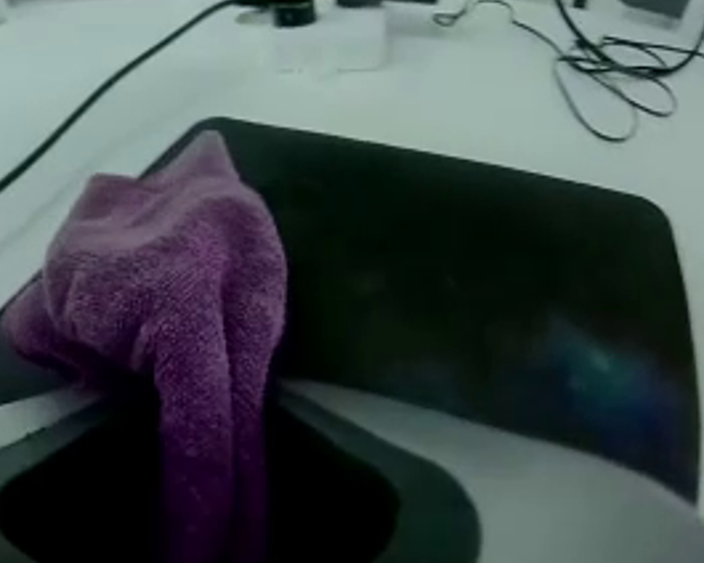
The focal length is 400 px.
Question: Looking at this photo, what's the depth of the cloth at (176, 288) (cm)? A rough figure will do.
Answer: 10

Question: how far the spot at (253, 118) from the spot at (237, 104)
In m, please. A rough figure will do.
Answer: 0.02

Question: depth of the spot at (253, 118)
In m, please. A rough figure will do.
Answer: 0.23

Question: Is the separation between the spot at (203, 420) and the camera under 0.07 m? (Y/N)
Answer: N

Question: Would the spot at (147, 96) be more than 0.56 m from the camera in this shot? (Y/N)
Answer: N

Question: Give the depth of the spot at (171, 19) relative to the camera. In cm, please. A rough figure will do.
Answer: 36

